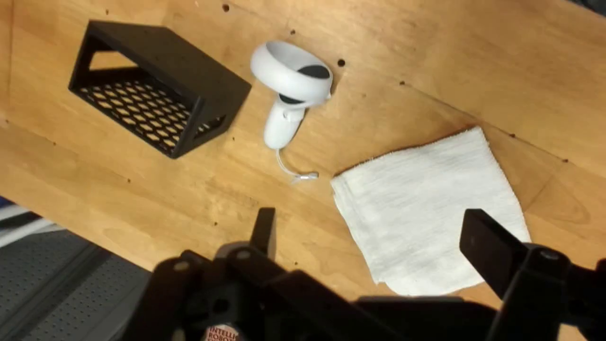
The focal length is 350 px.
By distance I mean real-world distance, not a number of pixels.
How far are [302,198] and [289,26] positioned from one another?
22.8 cm

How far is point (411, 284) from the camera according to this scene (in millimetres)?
490

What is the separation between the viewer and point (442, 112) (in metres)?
0.42

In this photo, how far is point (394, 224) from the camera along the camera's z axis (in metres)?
0.47

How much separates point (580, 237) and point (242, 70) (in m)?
0.48

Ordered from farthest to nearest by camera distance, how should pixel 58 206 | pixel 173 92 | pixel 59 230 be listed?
1. pixel 59 230
2. pixel 58 206
3. pixel 173 92

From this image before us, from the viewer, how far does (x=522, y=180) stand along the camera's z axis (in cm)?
42.9

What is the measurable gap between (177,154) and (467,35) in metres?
0.34

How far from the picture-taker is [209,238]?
1.820 ft

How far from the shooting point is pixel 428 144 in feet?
1.42

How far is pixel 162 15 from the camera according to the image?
1.478 feet

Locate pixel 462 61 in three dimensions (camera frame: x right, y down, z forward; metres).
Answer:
(0.181, -0.127, 0.398)

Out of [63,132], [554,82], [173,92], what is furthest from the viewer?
[63,132]

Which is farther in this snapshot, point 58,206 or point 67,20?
point 58,206

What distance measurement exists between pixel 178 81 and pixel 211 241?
297 mm

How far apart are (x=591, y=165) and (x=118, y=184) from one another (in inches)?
25.64

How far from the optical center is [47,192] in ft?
1.93

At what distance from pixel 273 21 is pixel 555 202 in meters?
0.41

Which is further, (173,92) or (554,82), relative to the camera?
(173,92)

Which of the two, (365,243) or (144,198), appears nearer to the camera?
(365,243)

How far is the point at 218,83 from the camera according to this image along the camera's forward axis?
39.9cm

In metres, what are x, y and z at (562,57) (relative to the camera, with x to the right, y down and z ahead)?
(0.280, -0.124, 0.377)

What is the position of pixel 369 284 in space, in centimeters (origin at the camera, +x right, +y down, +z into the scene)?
(9.8, 17.0, 52.6)
